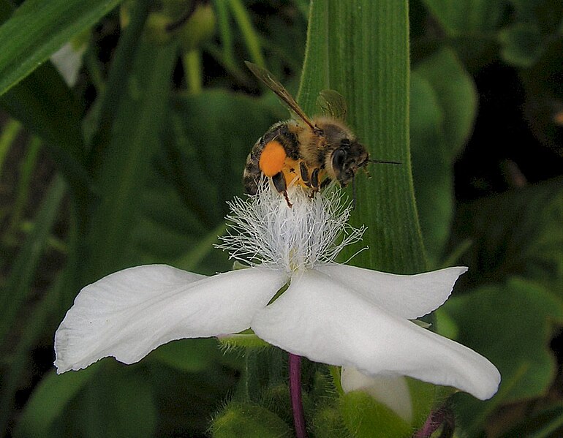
Quick check: how far is the white petal at pixel 367,338 from the orange pollen basket at pixel 272,158? Measure in inches.
Answer:
1.0 inches.
Can you tell how far the white petal at pixel 367,338 is from the camera? Measure in inches.
Answer:
3.4 inches.
